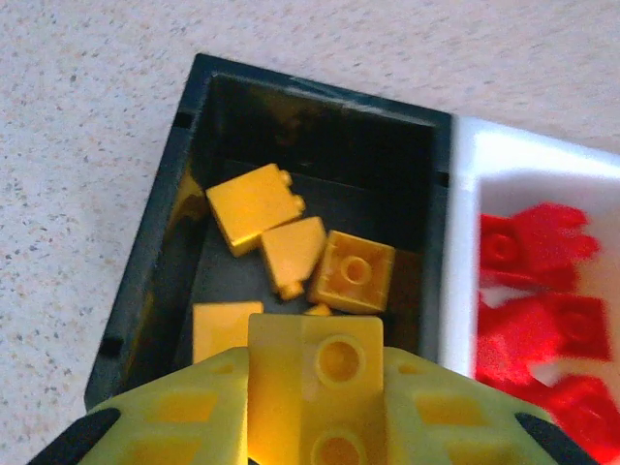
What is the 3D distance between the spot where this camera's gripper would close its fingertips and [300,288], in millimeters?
93

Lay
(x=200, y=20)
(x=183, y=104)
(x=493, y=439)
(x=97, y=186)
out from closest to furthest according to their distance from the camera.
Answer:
(x=493, y=439) → (x=183, y=104) → (x=97, y=186) → (x=200, y=20)

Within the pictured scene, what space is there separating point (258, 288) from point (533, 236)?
0.15 metres

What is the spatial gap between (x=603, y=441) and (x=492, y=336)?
6.5cm

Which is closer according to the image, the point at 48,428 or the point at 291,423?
the point at 291,423

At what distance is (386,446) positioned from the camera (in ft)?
0.23

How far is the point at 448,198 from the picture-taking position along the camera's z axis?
159 mm

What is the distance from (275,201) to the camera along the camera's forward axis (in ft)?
0.64

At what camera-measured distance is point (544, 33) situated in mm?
305

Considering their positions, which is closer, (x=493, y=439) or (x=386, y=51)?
(x=493, y=439)

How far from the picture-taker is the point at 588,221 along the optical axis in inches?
8.70

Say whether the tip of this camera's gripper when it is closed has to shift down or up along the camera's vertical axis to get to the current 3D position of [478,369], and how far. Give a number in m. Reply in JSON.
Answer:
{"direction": "down", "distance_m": 0.028}

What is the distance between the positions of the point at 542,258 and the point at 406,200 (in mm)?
76

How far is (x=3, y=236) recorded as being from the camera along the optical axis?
20.3 cm

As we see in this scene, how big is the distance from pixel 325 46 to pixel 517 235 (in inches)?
7.17

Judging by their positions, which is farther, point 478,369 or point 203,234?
point 203,234

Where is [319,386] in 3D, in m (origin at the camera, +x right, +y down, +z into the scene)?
(0.002, 0.029, 0.072)

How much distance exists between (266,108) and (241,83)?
0.02 m

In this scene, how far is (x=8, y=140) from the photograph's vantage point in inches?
8.60

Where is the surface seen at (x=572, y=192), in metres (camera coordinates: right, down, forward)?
(0.139, -0.021, 0.198)

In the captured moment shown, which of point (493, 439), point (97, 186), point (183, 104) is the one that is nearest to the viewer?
point (493, 439)

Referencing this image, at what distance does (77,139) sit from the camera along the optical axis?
0.22 metres

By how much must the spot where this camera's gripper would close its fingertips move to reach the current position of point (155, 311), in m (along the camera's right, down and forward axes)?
(-0.062, -0.003, 0.055)

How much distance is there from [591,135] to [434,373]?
0.30 m

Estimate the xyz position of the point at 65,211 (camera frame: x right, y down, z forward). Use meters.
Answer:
(-0.138, -0.012, 0.211)

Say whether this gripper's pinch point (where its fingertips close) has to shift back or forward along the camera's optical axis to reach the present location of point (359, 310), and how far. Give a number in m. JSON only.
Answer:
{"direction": "forward", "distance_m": 0.090}

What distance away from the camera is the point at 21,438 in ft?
0.59
